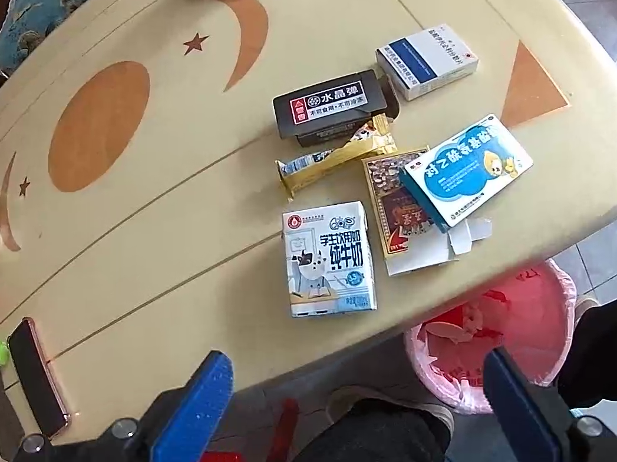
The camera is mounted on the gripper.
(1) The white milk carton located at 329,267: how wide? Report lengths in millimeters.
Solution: 65 mm.
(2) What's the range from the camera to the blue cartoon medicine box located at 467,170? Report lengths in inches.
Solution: 10.9 in.
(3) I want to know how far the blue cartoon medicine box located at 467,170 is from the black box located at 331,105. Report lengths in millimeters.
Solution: 133 mm.
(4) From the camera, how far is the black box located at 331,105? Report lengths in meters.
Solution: 0.306 m.
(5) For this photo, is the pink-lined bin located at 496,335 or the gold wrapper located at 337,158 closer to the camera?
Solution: The gold wrapper.
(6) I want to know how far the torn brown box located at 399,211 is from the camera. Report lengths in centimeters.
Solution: 29.3 cm.
